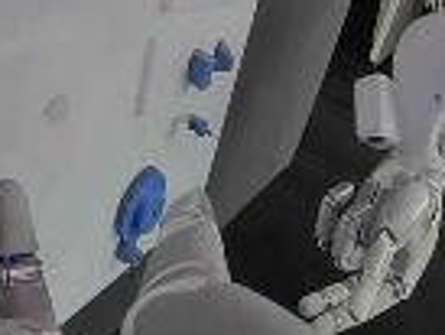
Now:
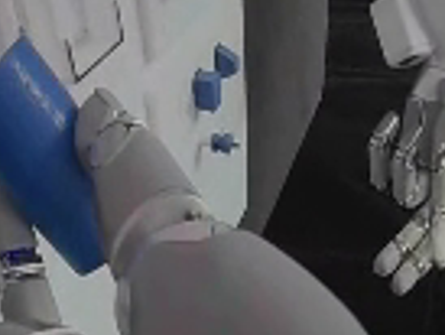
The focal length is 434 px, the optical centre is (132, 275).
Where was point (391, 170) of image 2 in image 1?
[334, 231]
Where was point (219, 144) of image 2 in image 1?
[195, 125]
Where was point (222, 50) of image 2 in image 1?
[224, 47]
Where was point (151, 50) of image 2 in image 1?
[168, 1]
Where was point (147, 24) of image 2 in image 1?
out of view
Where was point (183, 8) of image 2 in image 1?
out of view
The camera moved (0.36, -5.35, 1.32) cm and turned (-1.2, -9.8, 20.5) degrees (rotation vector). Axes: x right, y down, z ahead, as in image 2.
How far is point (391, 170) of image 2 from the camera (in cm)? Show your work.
Same point in image 1: (334, 231)
Lens distortion: too large to triangulate
Depth by eye ≈ 33.5 cm
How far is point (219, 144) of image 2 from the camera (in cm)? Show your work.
Same point in image 1: (195, 125)
Lens distortion: too large to triangulate
Depth by eye ≈ 34.3 cm
